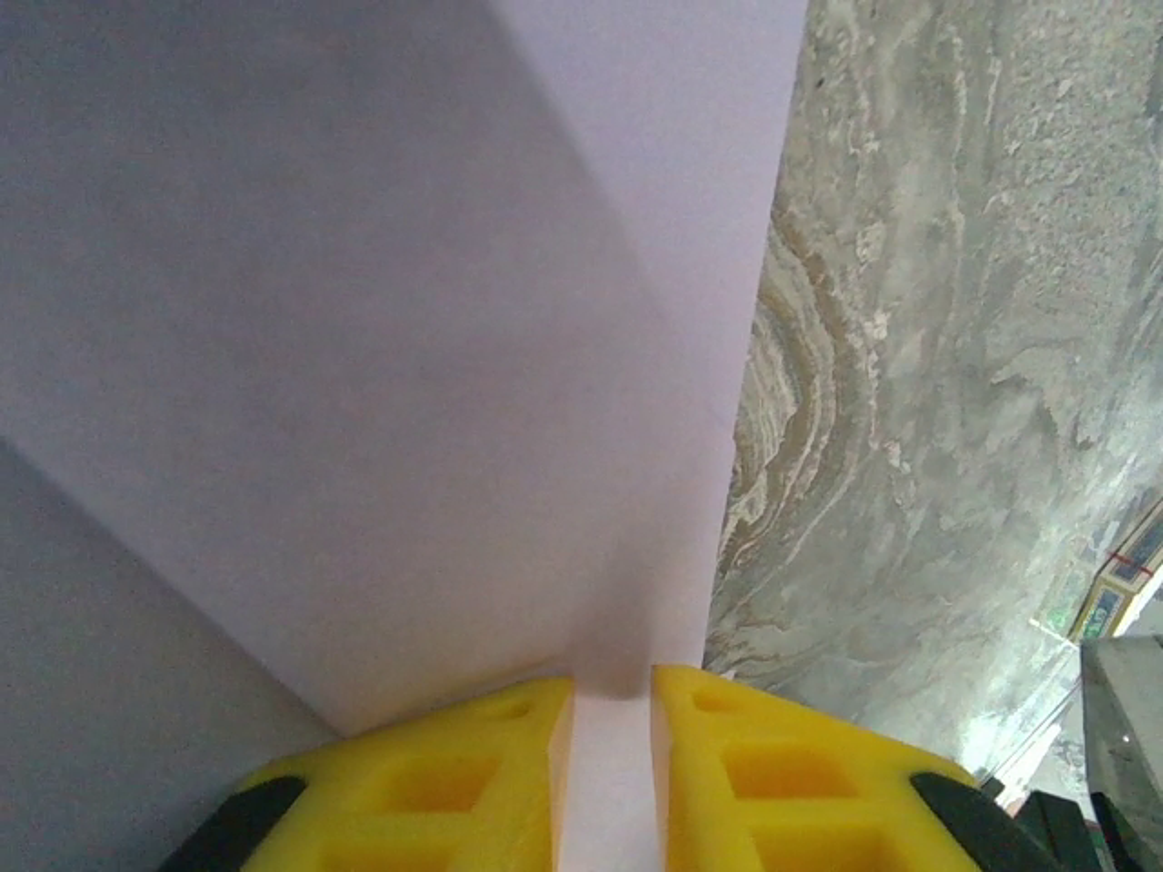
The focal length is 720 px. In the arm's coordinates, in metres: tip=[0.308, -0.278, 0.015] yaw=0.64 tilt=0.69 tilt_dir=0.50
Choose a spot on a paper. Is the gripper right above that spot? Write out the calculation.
Paper: pixel (402, 327)
Going straight down, the gripper lands at: (583, 688)
Gap right in the image ≈ -0.018 m
Gap up in the image ≈ 0.057 m
Image right, in the arm's axes = (cos(yaw), sin(yaw)) = (cos(0.64), sin(0.64)) = (0.802, 0.597)
Image up, in the arm's axes = (-sin(yaw), cos(yaw)) = (-0.597, 0.802)
Move = gap right · image right + gap up · image up = -0.018 · (0.802, 0.597) + 0.057 · (-0.597, 0.802) = (-0.048, 0.035) m
Target = tip + move = (0.308, -0.278) + (-0.048, 0.035) = (0.260, -0.243) m
Length of the move = √((-0.048)² + 0.035²) = 0.059 m
Lined up (within 0.02 m)? 0.059 ≥ 0.02, so no
